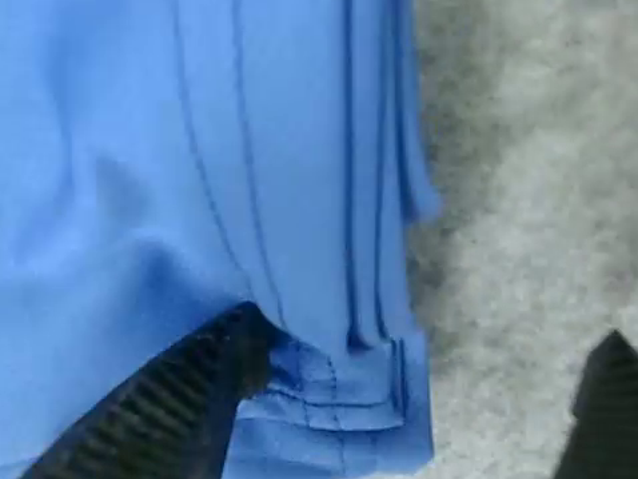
I need to know if the point at [411, 460] is closer than 6.9 cm to the camera. Write 1 for yes and 0 for no. -> 0
How far is the point at [88, 339] from me, looking through this camera, in cm? -> 13.2
Determine whether the point at [307, 472] is positioned farther from the camera than the point at [482, 150]. Write 1 for yes and 0 for no. -> 1
What's the camera-distance offset of the point at [374, 403] beyond the point at [570, 130], in cm? -> 2.4
